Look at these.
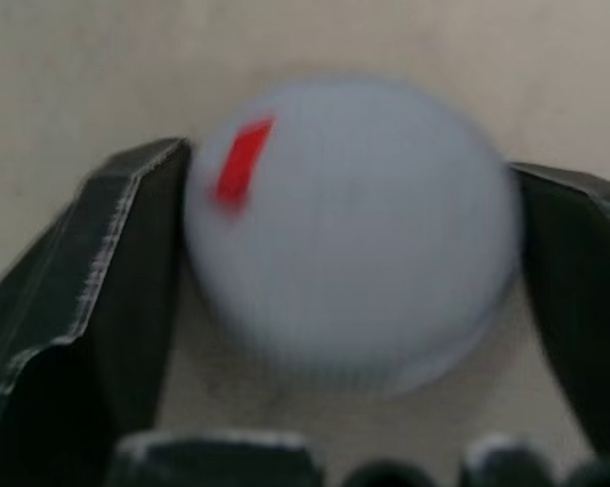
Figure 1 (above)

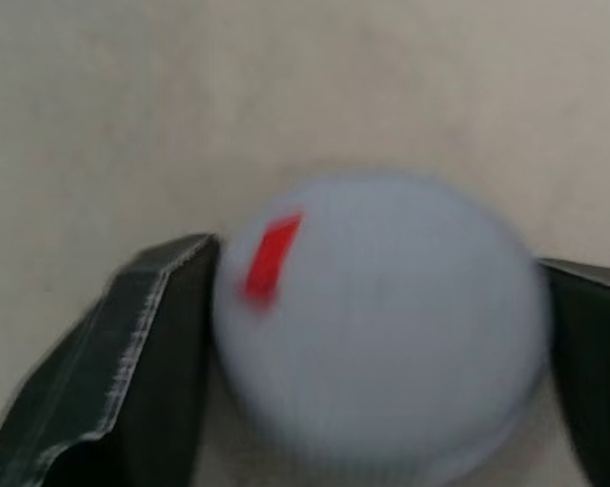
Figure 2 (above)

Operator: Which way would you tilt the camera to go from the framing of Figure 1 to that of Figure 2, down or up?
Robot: Up
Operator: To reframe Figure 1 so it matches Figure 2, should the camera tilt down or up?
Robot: Up
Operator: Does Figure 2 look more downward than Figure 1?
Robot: No
